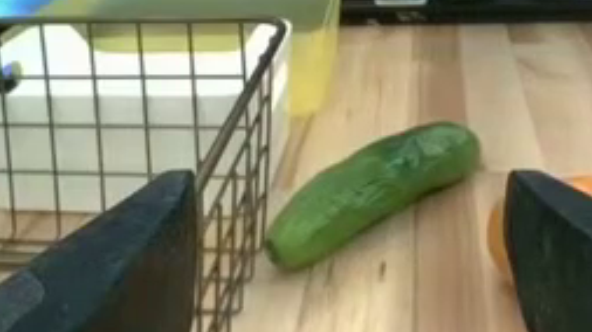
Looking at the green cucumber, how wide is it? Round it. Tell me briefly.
Best guess: 4 centimetres.
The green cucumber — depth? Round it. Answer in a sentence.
Its depth is about 43 centimetres.
